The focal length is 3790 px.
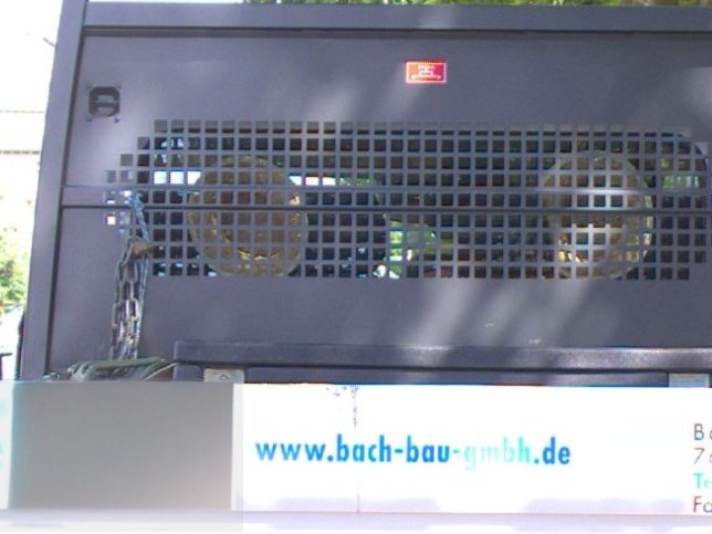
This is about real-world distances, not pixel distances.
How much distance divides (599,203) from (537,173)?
186 millimetres

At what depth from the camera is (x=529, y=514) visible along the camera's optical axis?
6799mm

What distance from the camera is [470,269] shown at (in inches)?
361

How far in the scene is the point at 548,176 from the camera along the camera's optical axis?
9.09m

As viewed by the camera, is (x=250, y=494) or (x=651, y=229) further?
(x=651, y=229)

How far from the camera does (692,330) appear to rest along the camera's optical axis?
9190 millimetres

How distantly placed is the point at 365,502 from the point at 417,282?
2418mm

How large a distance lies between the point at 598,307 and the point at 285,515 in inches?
98.9

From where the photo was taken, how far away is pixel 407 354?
363 inches

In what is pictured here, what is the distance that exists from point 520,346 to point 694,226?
52cm

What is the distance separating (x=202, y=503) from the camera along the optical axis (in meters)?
6.79

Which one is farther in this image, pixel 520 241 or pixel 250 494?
pixel 520 241

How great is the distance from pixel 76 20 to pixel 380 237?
0.91m

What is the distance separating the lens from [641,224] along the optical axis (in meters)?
9.21

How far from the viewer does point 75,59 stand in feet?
30.1

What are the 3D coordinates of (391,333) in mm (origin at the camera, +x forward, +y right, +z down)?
(9250, 88, 161)

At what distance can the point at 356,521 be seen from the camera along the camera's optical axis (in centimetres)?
679

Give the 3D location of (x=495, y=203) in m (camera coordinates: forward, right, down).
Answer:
(9.22, 0.34, -0.15)

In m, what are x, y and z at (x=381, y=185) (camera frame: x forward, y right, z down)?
(9.25, 0.06, -0.20)

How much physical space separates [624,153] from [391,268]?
65 cm
